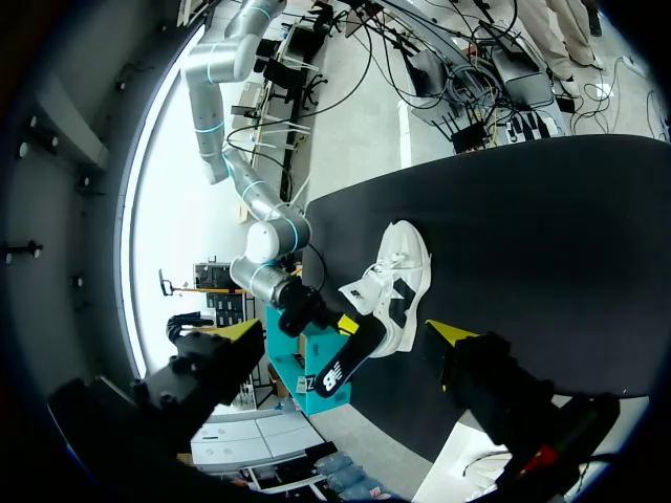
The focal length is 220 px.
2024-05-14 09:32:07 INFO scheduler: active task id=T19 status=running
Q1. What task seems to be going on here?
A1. Robotic grippers seem to be handling a white shoe, perhaps to pack it into the teal box.

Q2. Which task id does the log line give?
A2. Task T19

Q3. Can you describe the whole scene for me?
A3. A white shoe with black accents lies on a dark tabletop, with black gripper fingers with yellow tips reaching in from the lower edge. A silver robot arm with light blue rings extends down on the left, near a teal box. Tangled cables and electronic equipment are on the floor at the top, where part of a person's legs can also be seen.

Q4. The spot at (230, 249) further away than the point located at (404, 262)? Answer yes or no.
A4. Yes

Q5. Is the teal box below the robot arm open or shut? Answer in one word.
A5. Open

